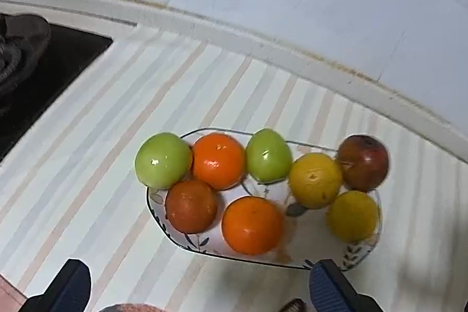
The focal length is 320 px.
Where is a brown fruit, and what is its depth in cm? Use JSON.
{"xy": [363, 157], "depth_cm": 31.8}
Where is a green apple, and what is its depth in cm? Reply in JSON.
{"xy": [165, 157], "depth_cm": 32.5}
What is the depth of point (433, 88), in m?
0.381
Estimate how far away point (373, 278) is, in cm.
33.4
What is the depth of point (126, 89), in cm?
47.1
